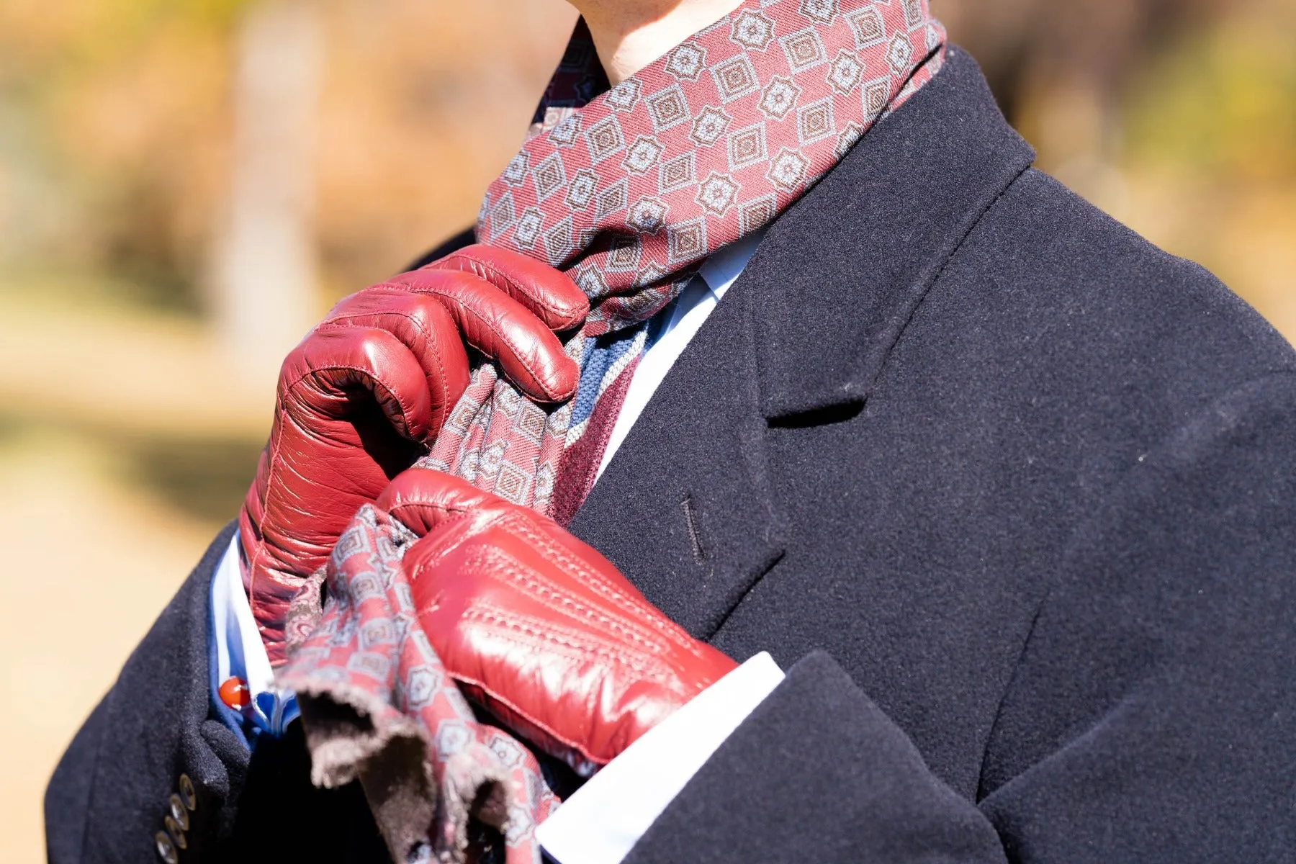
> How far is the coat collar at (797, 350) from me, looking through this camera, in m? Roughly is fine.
0.65
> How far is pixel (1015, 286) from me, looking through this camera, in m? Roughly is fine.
0.63
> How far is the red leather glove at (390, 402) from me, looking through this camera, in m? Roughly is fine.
0.67
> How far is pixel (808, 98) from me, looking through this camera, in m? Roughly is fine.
0.66
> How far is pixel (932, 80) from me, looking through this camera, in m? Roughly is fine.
0.69
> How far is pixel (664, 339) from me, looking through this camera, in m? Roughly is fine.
0.69
